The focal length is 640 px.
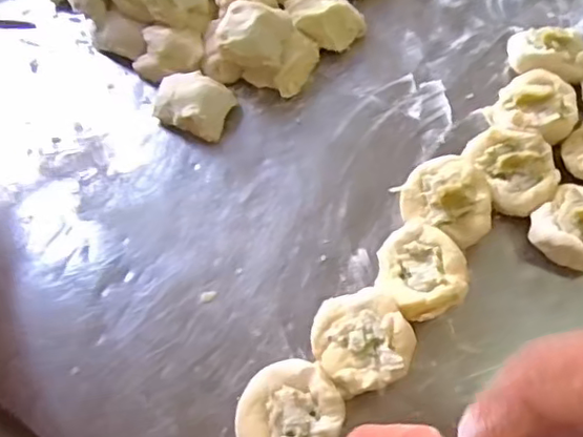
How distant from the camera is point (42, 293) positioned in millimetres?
379

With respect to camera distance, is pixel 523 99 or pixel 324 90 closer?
pixel 523 99

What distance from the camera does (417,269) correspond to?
1.139 ft

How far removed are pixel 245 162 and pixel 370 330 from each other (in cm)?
15.1

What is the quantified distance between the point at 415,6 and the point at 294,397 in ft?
1.011

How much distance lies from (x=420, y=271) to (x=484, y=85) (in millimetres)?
159

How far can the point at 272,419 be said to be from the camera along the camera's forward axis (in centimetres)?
31.2

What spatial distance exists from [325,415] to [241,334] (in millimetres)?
72

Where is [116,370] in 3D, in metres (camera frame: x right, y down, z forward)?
(-0.097, 0.084, 0.353)

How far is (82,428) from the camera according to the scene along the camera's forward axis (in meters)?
0.337

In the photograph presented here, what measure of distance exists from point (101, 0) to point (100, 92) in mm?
65

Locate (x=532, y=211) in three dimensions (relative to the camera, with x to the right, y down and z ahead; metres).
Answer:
(0.138, -0.004, 0.365)

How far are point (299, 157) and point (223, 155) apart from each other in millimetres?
51

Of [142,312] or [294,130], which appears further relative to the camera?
[294,130]

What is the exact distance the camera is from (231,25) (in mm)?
417

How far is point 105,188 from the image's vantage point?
1.359ft

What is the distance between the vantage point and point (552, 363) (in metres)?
0.202

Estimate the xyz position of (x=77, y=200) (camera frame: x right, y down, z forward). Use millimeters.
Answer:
(-138, -12, 409)

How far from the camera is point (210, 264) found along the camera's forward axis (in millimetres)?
383

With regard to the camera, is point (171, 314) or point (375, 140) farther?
point (375, 140)

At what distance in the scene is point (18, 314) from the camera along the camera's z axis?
0.374 m
